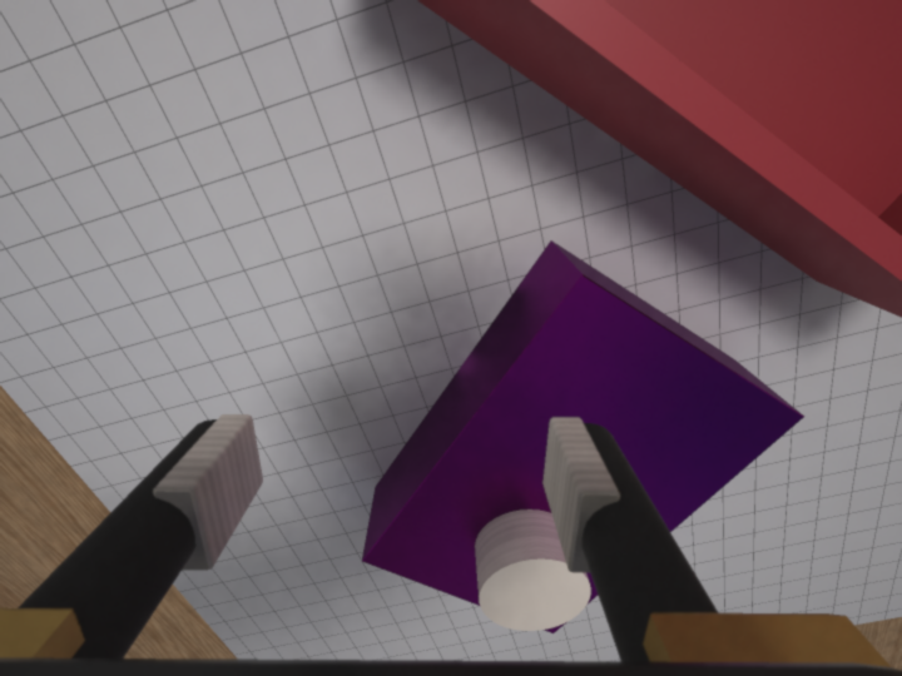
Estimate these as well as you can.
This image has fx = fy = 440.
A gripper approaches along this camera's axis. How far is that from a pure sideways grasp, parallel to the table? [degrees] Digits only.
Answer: 64
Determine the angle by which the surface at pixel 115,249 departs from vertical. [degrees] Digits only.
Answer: 90
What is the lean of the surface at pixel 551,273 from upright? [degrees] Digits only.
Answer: 0
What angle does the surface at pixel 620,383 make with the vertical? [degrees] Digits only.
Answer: 90
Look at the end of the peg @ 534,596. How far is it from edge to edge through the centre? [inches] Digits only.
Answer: 2
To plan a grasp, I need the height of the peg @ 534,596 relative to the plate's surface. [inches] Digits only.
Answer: 1
